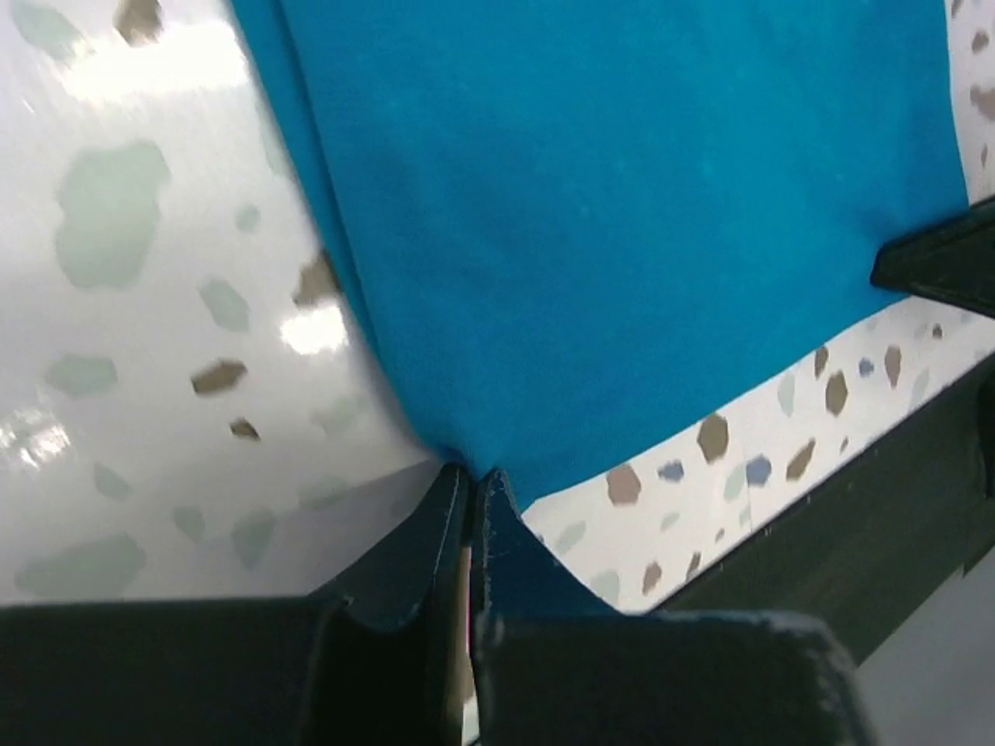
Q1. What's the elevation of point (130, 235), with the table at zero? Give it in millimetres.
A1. around 0 millimetres

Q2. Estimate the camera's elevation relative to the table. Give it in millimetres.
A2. around 129 millimetres

